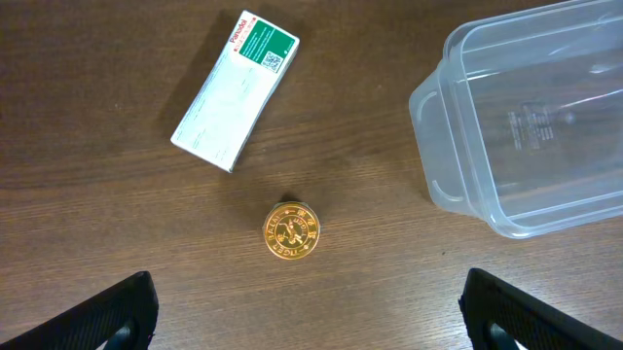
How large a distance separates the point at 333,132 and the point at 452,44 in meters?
0.121

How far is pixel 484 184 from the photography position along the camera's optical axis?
17.1 cm

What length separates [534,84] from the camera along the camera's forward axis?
0.965 ft

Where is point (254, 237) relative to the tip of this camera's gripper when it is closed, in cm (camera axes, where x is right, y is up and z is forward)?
(-4.8, -1.8, 17.1)

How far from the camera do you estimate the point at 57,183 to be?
0.847 feet

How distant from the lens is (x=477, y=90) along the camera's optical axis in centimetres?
29.0

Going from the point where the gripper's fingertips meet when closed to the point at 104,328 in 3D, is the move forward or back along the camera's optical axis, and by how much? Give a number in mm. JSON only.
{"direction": "back", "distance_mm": 23}

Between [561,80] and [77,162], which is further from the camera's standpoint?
[561,80]

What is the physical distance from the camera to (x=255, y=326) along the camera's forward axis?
0.859 ft

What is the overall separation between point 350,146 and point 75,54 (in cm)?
24.9

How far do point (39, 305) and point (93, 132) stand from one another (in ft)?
0.477

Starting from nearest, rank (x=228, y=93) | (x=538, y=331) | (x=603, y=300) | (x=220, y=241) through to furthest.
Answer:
(x=538, y=331) → (x=228, y=93) → (x=220, y=241) → (x=603, y=300)

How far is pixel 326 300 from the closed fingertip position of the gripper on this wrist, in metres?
0.187

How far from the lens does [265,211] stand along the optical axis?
0.269 metres

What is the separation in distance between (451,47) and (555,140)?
18.7 centimetres

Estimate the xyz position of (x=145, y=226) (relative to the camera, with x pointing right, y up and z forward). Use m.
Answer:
(-0.139, -0.042, 0.261)

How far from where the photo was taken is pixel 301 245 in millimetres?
218

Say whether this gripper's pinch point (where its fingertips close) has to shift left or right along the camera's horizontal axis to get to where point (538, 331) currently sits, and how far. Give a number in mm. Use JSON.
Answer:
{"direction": "right", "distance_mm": 48}

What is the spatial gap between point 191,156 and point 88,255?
116 mm

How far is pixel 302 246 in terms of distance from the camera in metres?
0.218

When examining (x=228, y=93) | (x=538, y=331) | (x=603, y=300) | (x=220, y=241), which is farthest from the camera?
(x=603, y=300)

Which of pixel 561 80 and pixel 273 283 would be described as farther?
pixel 561 80

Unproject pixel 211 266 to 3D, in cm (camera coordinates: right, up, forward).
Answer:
(-8.4, -7.6, 26.3)

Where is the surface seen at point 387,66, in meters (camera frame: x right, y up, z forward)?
(0.068, 0.099, 0.286)

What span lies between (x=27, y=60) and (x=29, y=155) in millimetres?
80

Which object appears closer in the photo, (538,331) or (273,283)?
(538,331)

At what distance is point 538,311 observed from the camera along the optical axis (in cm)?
6.7
